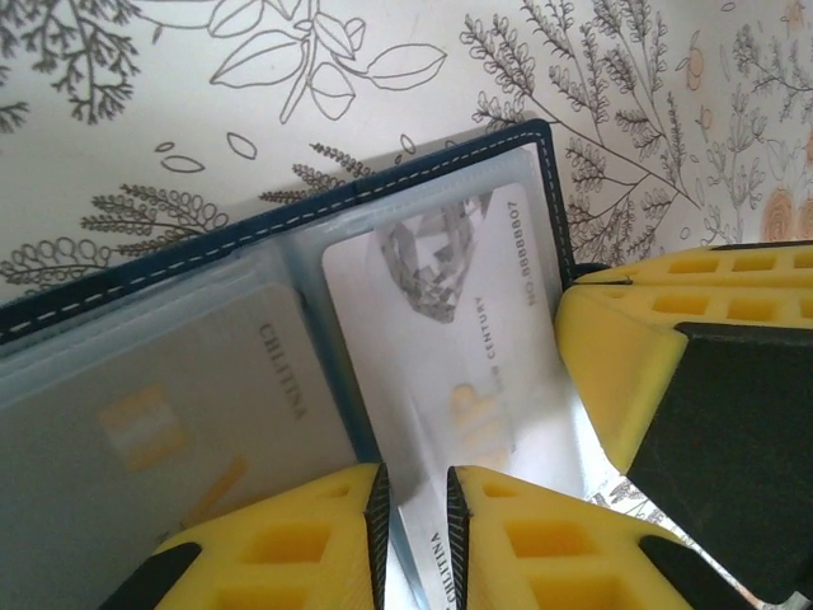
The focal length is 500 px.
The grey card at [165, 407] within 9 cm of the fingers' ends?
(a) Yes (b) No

a

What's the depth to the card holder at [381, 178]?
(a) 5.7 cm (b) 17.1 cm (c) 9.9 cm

c

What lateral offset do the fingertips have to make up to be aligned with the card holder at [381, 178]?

Left by 0.8 cm.

